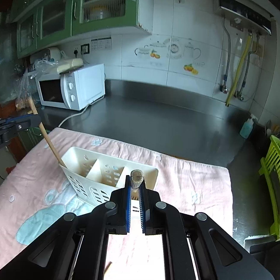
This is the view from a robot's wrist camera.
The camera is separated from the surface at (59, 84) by 642 mm.
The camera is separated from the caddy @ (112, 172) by 279 mm.
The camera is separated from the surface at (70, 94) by 660 mm.
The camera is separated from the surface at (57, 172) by 371 mm.
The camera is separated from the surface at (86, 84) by 694 mm.
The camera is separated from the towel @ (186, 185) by 376 mm.
